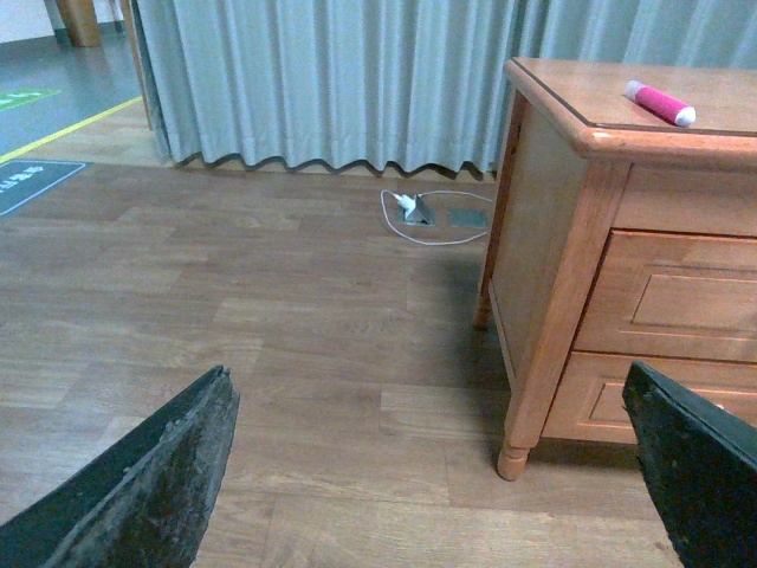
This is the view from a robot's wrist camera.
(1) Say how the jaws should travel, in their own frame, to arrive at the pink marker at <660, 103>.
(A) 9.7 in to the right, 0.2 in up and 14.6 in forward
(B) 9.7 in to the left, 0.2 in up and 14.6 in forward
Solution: A
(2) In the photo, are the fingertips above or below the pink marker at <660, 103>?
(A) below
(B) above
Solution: A
